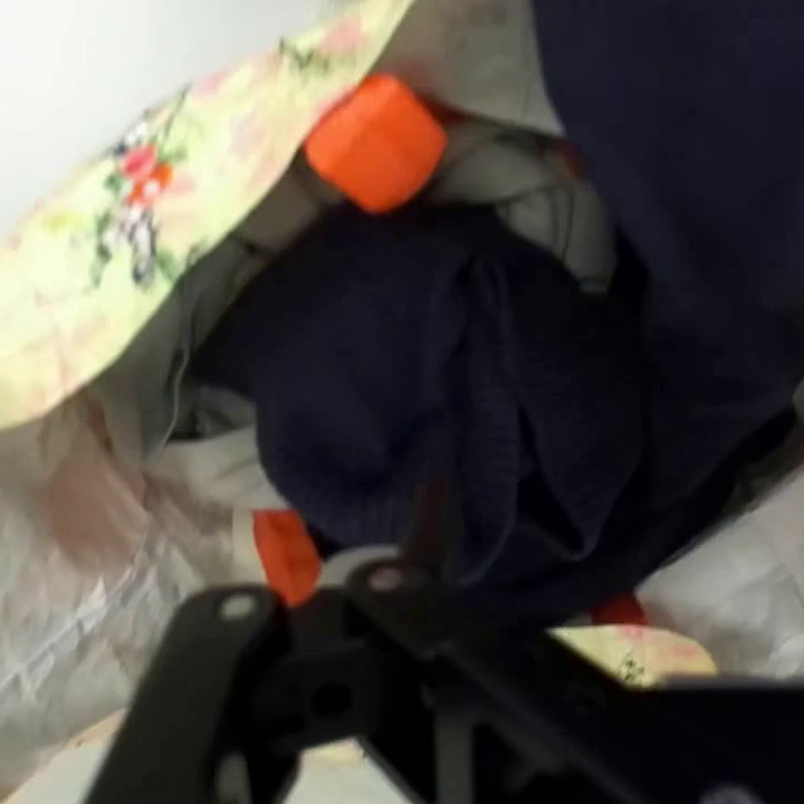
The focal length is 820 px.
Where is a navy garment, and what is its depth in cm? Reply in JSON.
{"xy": [430, 364], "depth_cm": 38.0}
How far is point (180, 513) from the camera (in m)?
0.477
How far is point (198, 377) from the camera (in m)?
0.423
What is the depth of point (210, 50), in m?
0.520
